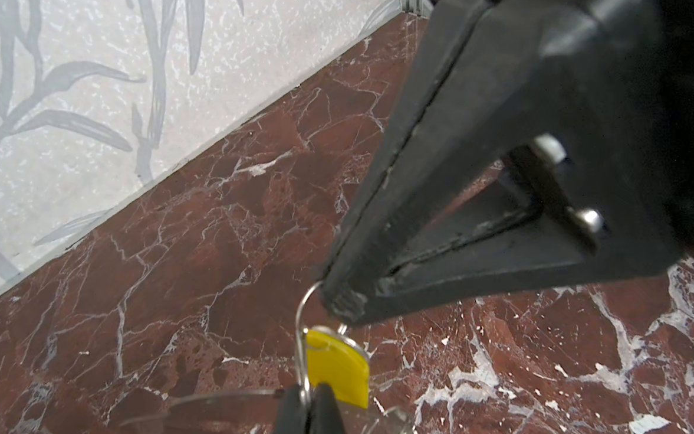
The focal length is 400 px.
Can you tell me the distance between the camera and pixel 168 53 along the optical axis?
51.6cm

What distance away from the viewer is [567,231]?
0.332 feet

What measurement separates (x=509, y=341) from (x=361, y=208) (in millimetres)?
318

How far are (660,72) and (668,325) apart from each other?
1.244 feet

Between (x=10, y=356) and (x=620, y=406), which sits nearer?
(x=620, y=406)

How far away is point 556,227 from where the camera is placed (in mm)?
104

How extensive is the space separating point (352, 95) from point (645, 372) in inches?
17.95

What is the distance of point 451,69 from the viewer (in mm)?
90

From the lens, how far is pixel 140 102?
51.8 cm

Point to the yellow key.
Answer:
(338, 374)

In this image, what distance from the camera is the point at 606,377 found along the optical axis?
34.7 centimetres

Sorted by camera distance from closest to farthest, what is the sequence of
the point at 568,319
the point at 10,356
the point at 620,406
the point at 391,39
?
1. the point at 620,406
2. the point at 568,319
3. the point at 10,356
4. the point at 391,39

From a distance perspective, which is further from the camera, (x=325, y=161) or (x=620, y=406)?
(x=325, y=161)

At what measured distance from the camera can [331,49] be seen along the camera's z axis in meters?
0.730

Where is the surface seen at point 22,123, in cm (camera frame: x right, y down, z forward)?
(-38.7, -10.4, 42.9)

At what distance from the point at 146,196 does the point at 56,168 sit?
0.114 metres

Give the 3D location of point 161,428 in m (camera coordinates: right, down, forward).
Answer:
(-0.167, 0.174, 0.356)

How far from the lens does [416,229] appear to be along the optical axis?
92 mm
